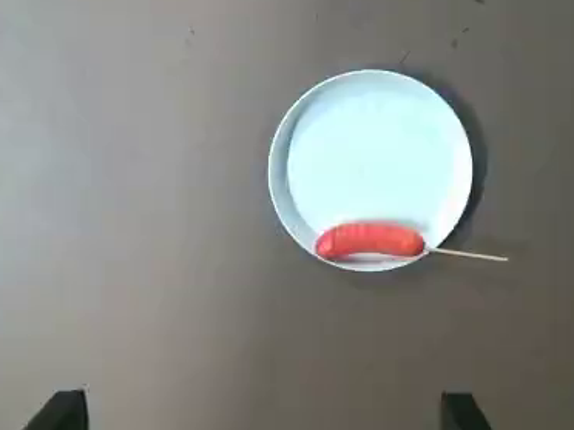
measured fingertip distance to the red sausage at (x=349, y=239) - 38.8 cm.
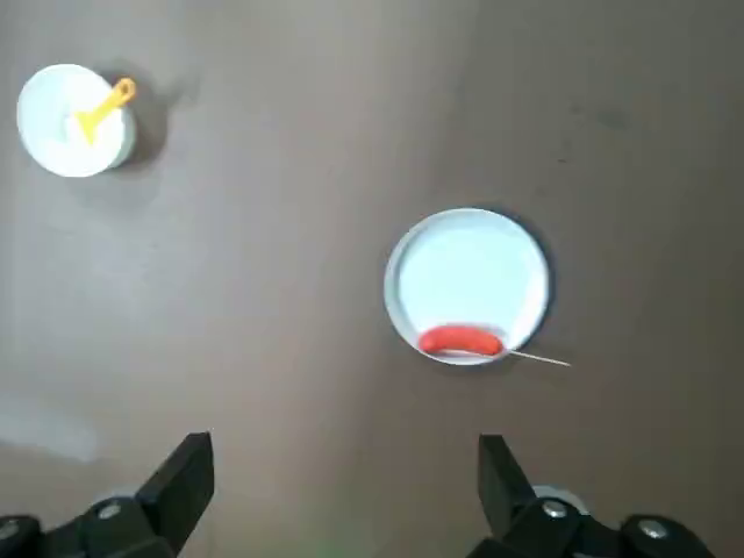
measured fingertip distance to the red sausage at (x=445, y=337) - 37.5 cm.
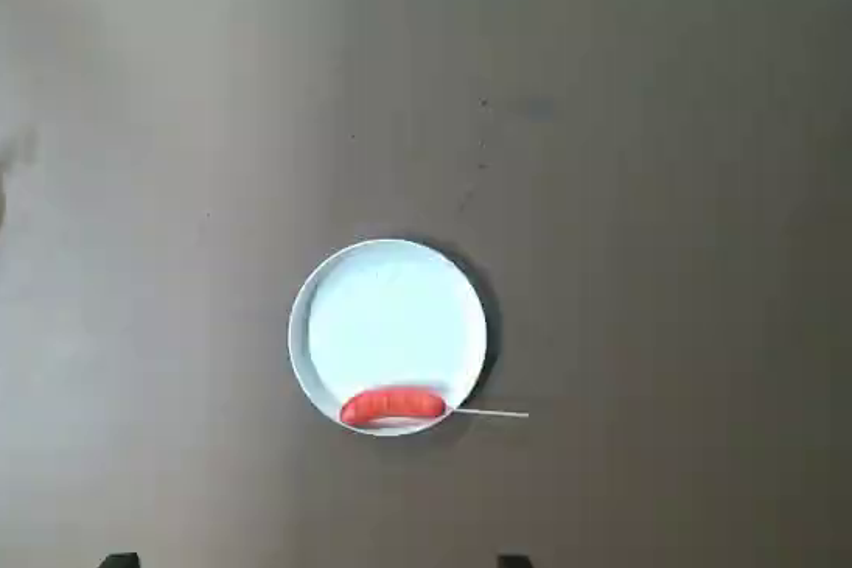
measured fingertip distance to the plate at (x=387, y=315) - 42.6 cm.
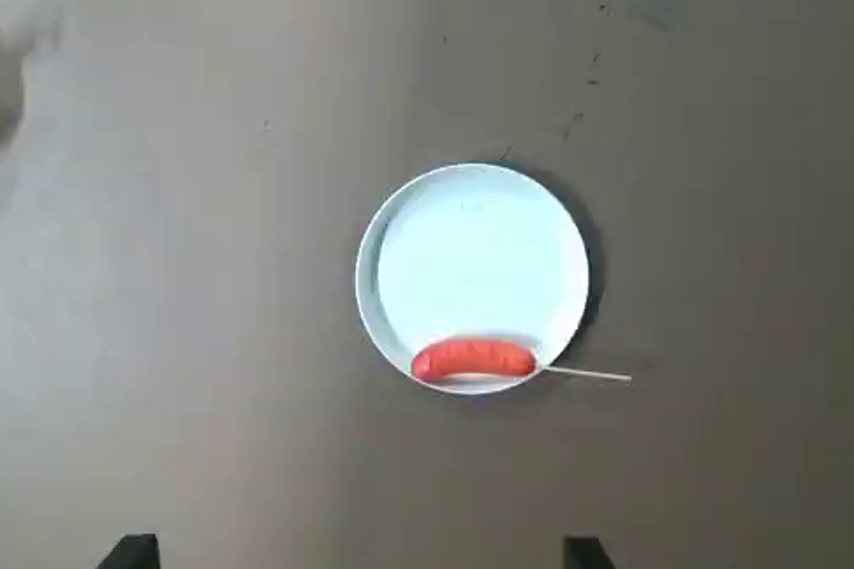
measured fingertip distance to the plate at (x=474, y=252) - 41.0 cm.
